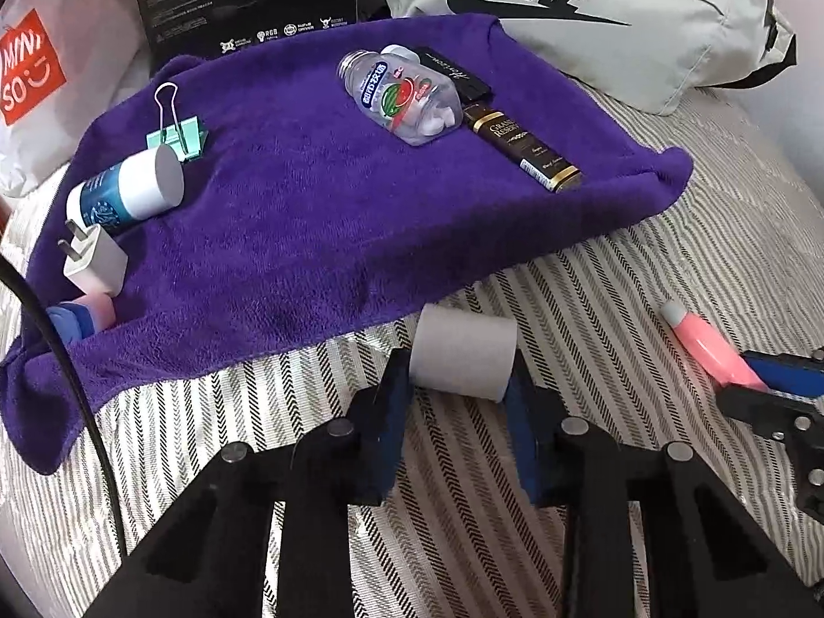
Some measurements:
The white cylinder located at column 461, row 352, when compared with the mint binder clip in the photo, sits on the right.
Looking at the image, the white cylinder is positioned relative to the mint binder clip in this vertical direction: down.
